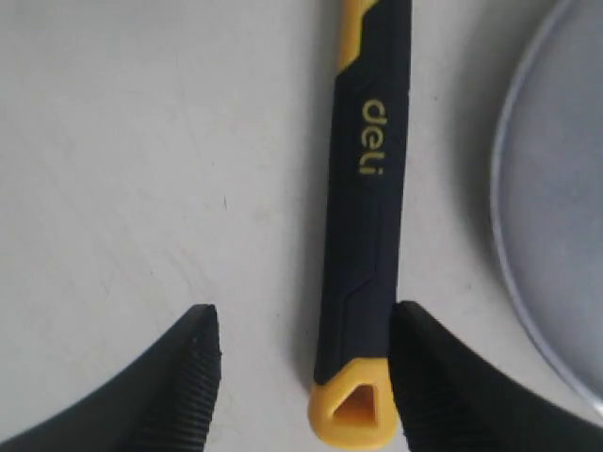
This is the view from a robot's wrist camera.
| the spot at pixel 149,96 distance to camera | 19.9 cm |
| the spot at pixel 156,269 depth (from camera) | 20.4 cm |
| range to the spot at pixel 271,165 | 19.7 cm |
